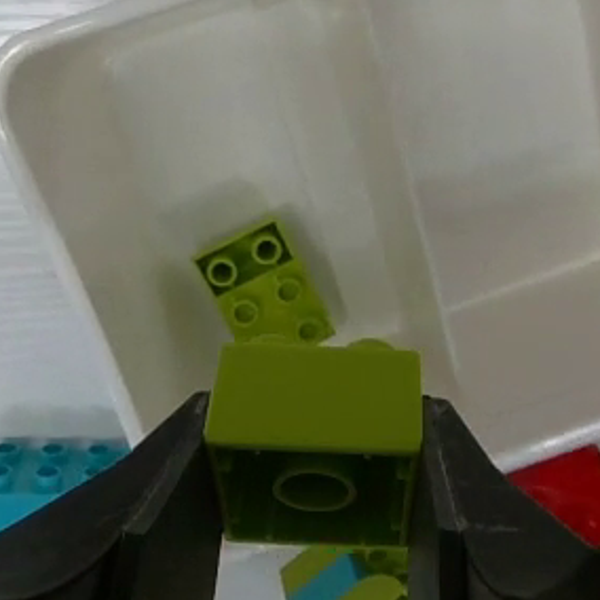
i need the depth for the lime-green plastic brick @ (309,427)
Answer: Approx. 4.8 inches.
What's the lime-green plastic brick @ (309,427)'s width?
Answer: Approx. 1.2 inches.
